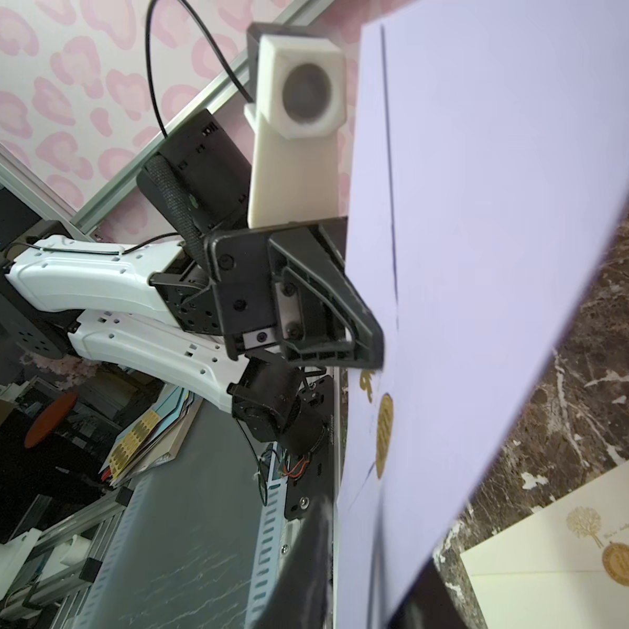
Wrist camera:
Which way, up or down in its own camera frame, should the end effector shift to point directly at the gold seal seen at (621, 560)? down
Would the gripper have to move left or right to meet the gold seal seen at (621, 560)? right
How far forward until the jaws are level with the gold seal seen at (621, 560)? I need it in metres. 0.092 m
